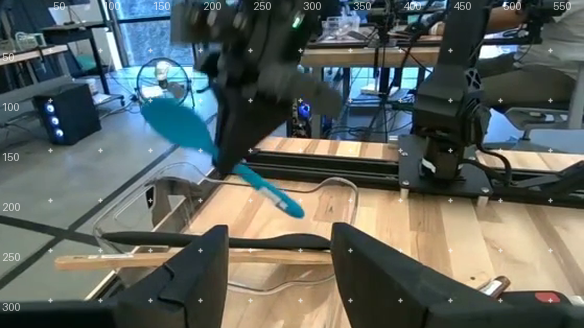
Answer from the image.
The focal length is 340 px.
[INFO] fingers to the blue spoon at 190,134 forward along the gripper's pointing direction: 194 millimetres.
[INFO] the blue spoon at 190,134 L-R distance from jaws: 65 millimetres left.
